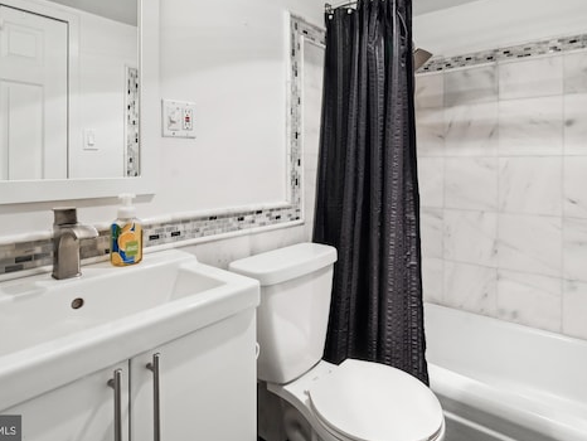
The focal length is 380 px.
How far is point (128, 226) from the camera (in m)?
1.080
